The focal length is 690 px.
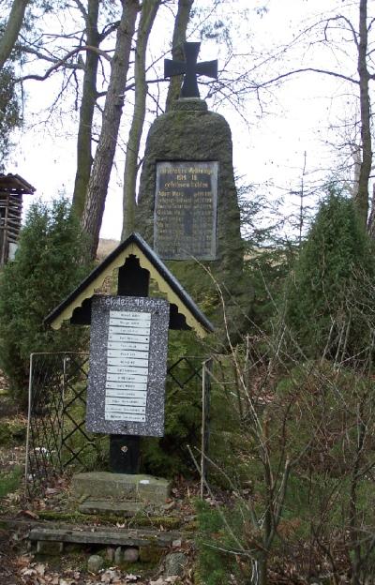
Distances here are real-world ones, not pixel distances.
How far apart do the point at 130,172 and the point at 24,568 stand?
10.9 meters

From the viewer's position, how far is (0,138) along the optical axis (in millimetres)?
17812

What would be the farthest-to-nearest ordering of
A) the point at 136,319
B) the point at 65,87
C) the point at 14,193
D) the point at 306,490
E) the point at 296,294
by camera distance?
the point at 14,193 → the point at 65,87 → the point at 296,294 → the point at 136,319 → the point at 306,490

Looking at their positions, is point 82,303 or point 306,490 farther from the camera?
point 82,303

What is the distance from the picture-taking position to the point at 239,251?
9.55 meters

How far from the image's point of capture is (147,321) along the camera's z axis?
502 centimetres

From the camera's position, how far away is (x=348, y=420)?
3711 mm

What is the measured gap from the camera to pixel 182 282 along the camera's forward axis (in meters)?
9.28

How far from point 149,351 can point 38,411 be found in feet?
5.13

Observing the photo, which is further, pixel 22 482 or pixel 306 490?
pixel 22 482

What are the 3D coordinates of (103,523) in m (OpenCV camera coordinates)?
(-0.55, 1.51, 4.49)

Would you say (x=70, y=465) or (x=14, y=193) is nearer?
(x=70, y=465)

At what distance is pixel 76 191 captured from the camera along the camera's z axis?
723 inches

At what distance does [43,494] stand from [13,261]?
3.72 meters

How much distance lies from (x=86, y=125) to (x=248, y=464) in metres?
13.5

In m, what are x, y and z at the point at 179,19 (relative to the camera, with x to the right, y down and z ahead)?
(-0.20, -6.71, 16.83)

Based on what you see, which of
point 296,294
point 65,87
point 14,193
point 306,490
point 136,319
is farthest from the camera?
point 14,193

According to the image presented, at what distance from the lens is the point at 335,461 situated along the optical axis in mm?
3121

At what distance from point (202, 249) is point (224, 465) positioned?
14.6 ft

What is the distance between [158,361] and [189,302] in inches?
20.9

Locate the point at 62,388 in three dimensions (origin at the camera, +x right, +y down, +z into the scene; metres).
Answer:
(-1.05, 0.81, 5.76)

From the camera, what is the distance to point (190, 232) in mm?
9375

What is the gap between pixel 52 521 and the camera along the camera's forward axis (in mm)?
4488
